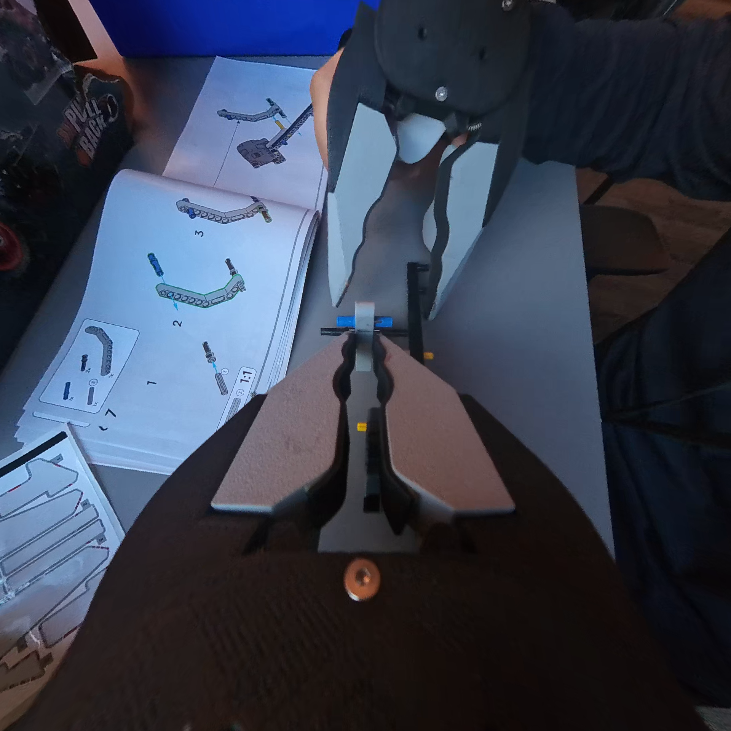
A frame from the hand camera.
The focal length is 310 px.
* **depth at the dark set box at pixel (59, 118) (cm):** 19.1
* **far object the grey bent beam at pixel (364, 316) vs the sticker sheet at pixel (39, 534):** sticker sheet
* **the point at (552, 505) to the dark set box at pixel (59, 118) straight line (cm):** 32.0
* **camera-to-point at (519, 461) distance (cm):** 7.4
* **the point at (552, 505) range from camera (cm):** 6.5
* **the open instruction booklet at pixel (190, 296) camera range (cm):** 19.8
